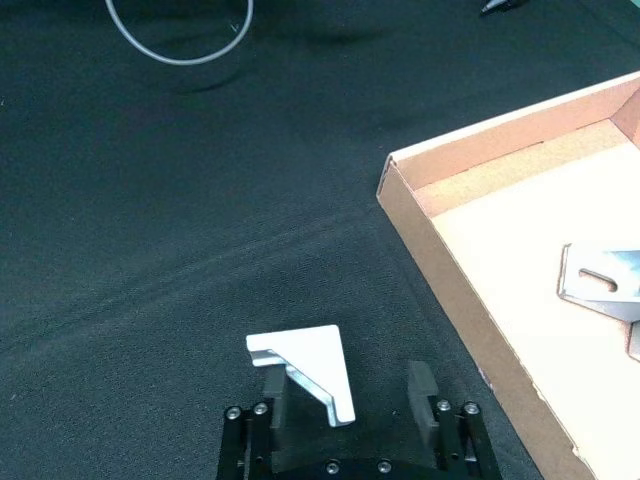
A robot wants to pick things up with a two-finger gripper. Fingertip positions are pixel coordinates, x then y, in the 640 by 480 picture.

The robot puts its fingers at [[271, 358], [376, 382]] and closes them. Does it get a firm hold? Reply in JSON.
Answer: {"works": false, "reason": "finger_hits_object"}

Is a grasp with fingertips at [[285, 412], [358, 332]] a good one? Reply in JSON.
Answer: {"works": true}

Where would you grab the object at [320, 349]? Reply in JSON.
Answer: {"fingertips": [[224, 367], [372, 399]]}

